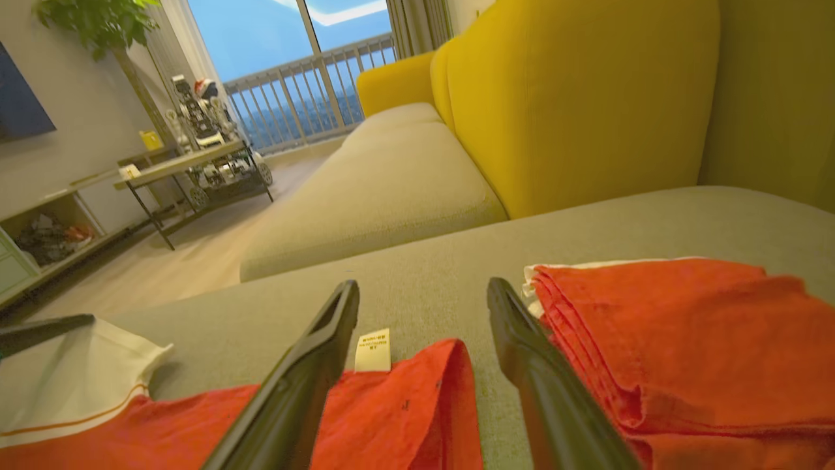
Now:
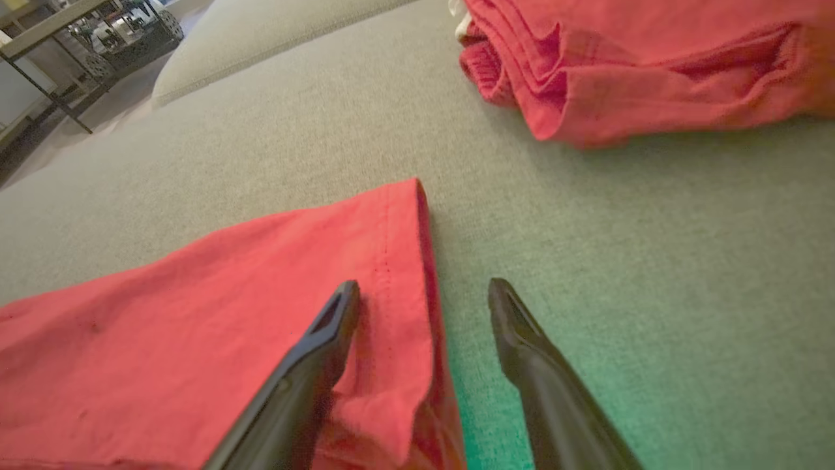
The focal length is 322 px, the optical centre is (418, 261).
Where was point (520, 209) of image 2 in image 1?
out of view
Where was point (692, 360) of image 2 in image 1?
out of view
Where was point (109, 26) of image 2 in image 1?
[216, 169]
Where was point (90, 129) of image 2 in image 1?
[173, 246]
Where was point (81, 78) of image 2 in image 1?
[179, 202]
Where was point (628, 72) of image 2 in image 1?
[707, 447]
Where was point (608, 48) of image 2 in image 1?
[684, 410]
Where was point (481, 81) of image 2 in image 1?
hidden
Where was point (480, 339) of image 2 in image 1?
out of view
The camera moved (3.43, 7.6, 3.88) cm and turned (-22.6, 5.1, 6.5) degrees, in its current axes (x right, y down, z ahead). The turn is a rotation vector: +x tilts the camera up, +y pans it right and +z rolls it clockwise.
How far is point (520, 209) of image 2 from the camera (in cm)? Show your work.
Match in image 1: out of view, so can't triangulate
Estimated depth ≈ 14.0 cm
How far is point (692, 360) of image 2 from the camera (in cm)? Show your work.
Match in image 1: out of view, so can't triangulate
Estimated depth ≈ 9.9 cm
